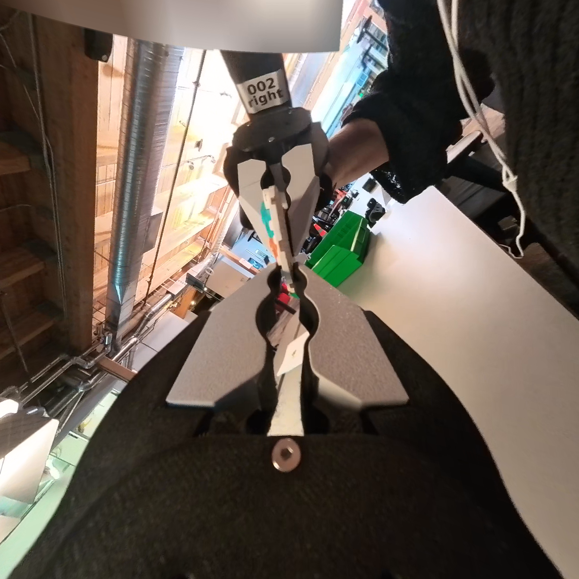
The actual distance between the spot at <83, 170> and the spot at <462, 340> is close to 3133 mm.
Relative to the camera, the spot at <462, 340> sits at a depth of 262 mm.
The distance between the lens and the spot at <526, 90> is 129 mm.
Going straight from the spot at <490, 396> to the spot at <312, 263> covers 791 mm.
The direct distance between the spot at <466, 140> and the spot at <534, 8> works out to 906 mm.
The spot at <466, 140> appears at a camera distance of 790 mm.
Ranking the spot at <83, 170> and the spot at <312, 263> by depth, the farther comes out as the spot at <83, 170>.
